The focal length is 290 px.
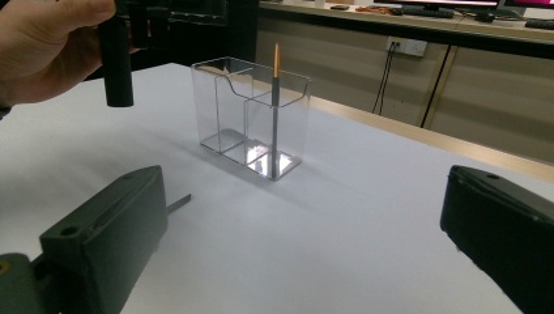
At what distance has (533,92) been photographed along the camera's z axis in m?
1.172

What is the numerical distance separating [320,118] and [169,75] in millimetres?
354

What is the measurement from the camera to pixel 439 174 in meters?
0.334

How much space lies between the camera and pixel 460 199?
3.12 inches

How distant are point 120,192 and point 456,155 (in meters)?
0.417

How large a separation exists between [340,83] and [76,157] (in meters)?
1.455

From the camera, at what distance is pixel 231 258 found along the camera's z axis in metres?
0.222

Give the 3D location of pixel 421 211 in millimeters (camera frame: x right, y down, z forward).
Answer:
(142, 54, 278)

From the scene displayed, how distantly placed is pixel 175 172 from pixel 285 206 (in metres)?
0.130

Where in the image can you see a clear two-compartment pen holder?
(250, 118)

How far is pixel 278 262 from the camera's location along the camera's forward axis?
0.221 metres

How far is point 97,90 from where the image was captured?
0.512 metres

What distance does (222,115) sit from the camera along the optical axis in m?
0.314

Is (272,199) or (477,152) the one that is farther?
(477,152)

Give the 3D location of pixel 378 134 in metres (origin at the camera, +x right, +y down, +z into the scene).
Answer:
(0.149, -0.033, 0.416)

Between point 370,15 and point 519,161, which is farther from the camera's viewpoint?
point 370,15

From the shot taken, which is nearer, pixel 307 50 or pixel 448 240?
pixel 448 240

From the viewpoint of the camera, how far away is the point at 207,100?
32.0 centimetres
